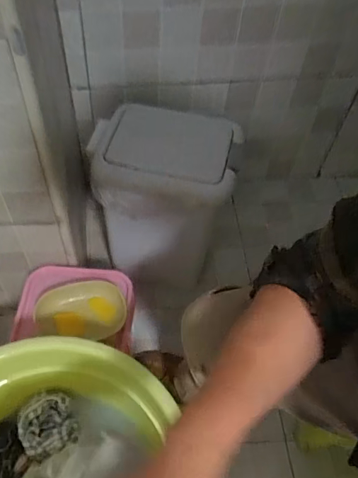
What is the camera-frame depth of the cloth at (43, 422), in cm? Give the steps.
Edges: (42, 392), (41, 460)
Real size across the line of sight ≈ 10.2 cm
Size in the image = √((42 - 41)² + (460 - 392)²) = 68 px
Focal length ≈ 420 px
Distance = focal length × real size / size in the image = 420 × 10.2 / 68 = 63.0 cm
